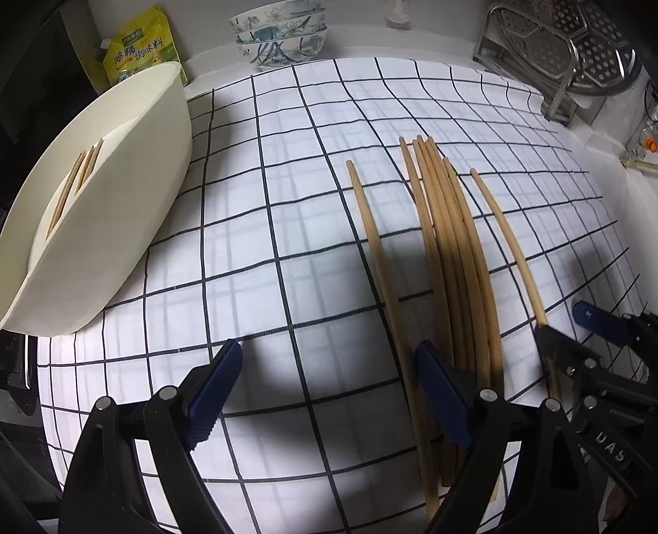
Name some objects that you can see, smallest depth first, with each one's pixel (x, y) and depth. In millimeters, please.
- wooden chopstick: [418, 413], 105 mm
- wooden chopstick: [479, 363], 111 mm
- wooden chopstick: [494, 343], 114 mm
- wooden chopstick: [443, 340], 118 mm
- wooden chopstick: [532, 290], 128 mm
- wooden chopstick: [442, 223], 144 mm
- checkered tablecloth: [262, 244], 144 mm

